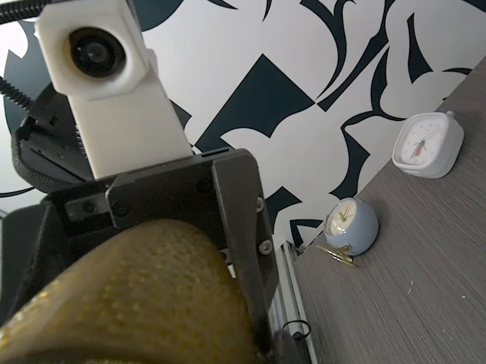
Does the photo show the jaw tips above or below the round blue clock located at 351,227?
In the photo, the jaw tips are below the round blue clock located at 351,227.

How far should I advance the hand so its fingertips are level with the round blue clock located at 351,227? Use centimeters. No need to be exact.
35 cm in the pointing direction.

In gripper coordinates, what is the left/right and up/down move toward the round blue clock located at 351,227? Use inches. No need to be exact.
Move the gripper 6 in to the right and 9 in down.

